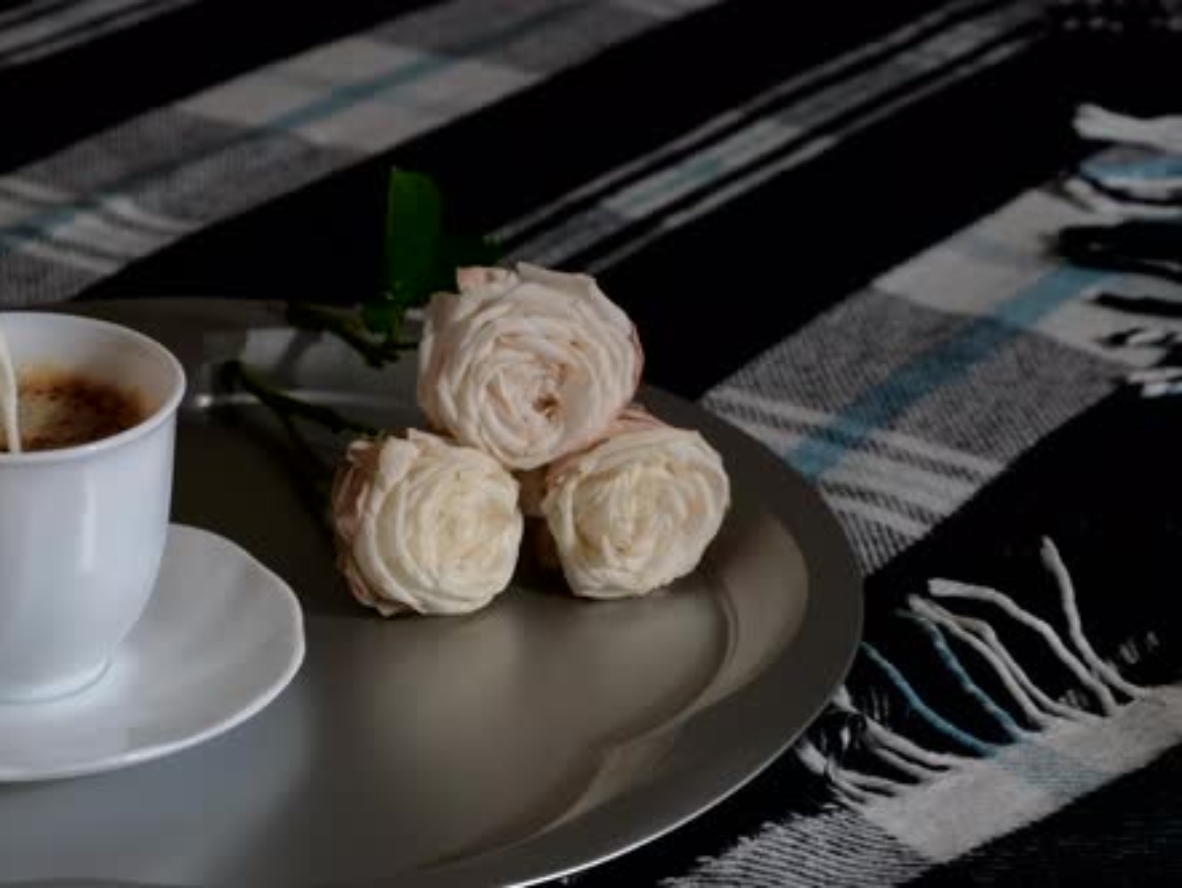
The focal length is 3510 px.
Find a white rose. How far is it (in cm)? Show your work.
Pixel: (525, 362)
Edges: (421, 365), (643, 359)
Apparent size = sqrt((643 - 421)^2 + (365 - 359)^2) = 222 px
Actual size ≈ 5.7 cm
Distance from the camera = focal length * actual size / apparent size = 3510 * 5.7 / 222 = 90.1 cm
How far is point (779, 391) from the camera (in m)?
1.061
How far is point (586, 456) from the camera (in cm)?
89.8
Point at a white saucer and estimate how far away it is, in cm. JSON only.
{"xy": [84, 731], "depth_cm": 82.1}
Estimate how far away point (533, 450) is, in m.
0.897
